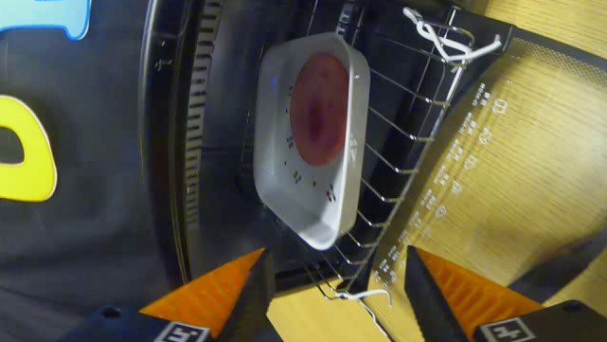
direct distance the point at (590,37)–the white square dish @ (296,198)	0.241m
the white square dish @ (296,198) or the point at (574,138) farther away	the white square dish @ (296,198)
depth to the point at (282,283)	0.238m
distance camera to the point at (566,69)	0.116m
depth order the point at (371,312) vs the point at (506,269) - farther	the point at (371,312)
